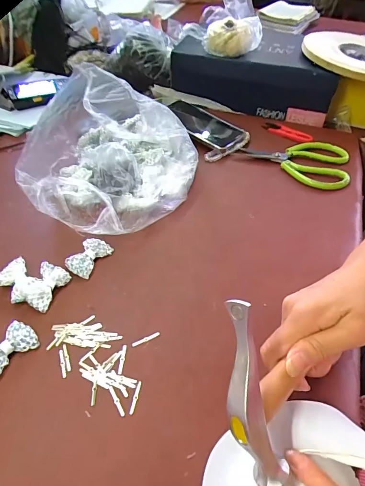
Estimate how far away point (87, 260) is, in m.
0.423
